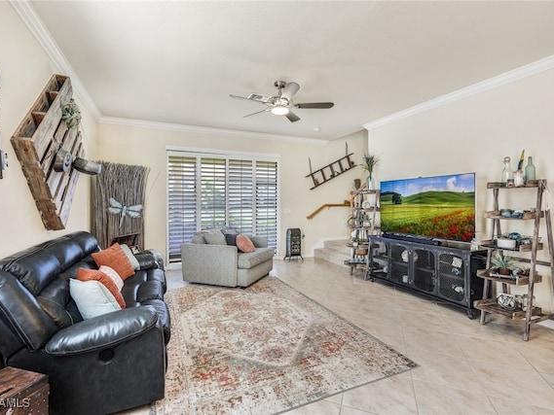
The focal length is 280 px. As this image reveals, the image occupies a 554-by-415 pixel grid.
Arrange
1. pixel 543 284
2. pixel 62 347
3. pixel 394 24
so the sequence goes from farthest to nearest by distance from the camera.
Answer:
pixel 543 284, pixel 394 24, pixel 62 347

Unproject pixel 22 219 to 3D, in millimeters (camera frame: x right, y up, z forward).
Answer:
(-1974, -91, 2189)

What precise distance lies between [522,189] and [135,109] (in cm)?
532

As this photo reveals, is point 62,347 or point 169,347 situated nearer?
point 62,347

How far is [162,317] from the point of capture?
2.08m

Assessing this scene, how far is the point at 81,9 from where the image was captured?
215cm

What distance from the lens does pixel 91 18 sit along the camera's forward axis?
89.2 inches

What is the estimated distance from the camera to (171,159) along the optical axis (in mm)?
5408

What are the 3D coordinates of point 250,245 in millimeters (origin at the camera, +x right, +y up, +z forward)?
(-439, -632, 4719)

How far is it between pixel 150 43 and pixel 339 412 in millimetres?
3320

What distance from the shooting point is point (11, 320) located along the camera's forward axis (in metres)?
1.50

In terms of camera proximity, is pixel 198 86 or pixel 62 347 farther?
pixel 198 86

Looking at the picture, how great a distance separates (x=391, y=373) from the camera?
86.3 inches

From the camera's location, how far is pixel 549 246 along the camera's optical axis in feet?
9.39

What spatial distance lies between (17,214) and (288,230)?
4719 millimetres

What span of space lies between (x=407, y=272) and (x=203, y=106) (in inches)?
154

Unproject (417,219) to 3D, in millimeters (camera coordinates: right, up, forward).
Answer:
(2022, -170, 4124)

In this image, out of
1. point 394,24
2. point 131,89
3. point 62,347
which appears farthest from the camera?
point 131,89

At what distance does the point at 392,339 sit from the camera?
274 centimetres

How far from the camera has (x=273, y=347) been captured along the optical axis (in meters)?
2.58

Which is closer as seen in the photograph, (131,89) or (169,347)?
(169,347)

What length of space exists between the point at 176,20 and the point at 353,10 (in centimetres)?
141

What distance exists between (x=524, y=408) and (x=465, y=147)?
9.94ft
